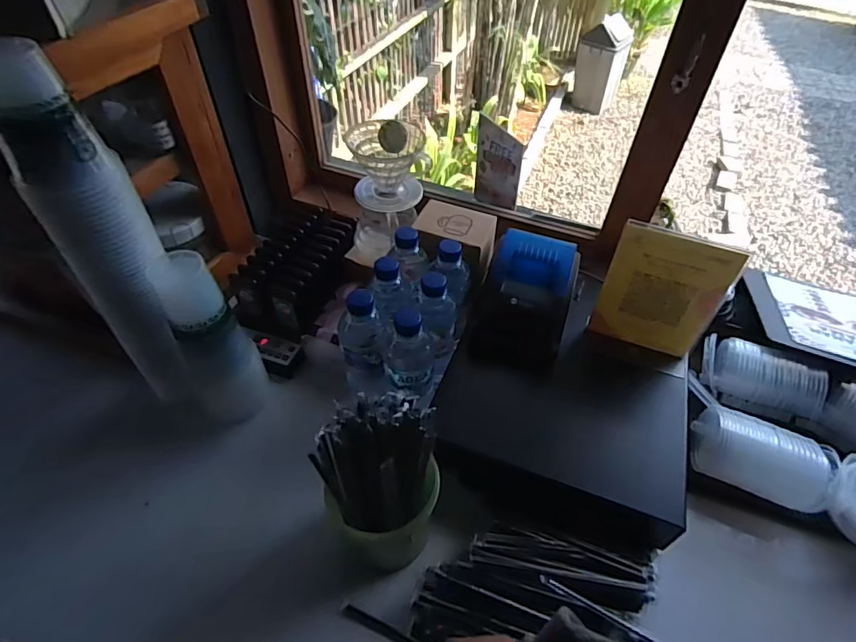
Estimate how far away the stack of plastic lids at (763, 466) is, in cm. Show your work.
Edge pixels: (690, 430), (832, 485)
True size ≈ 20.7 cm
Size in pixels = √((832 - 690)² + (485 - 430)²) = 152 px
Focal length ≈ 480 px
Depth = focal length × true size / size in pixels = 480 × 20.7 / 152 = 65.4 cm
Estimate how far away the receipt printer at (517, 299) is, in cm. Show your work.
Edge pixels: (540, 235), (505, 365)
True size ≈ 19.8 cm
Size in pixels = √((540 - 505)² + (365 - 235)²) = 135 px
Depth = focal length × true size / size in pixels = 480 × 19.8 / 135 = 70.4 cm
